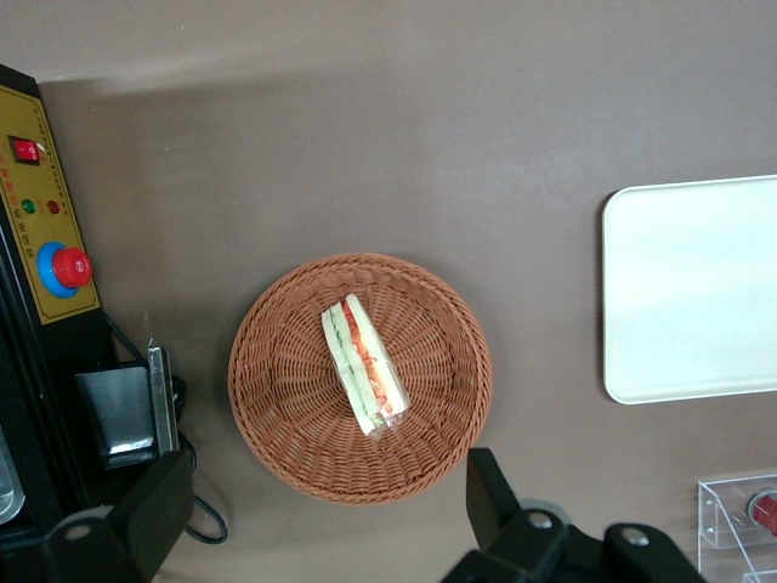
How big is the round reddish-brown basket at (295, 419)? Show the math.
Actual size ≈ 29.0 cm
Opposite edges: (230, 378), (491, 378)
Apparent size = 491 - 230 = 261 px
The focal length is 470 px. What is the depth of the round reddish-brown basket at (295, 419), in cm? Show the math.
Distance = focal length × actual size / apparent size = 470 × 29.0 / 261 = 52.2 cm
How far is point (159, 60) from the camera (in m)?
0.514
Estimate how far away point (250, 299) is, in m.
0.561
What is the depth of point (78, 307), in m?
0.504
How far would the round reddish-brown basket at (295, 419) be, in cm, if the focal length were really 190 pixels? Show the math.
Distance = focal length × actual size / apparent size = 190 × 29.0 / 261 = 21.1 cm
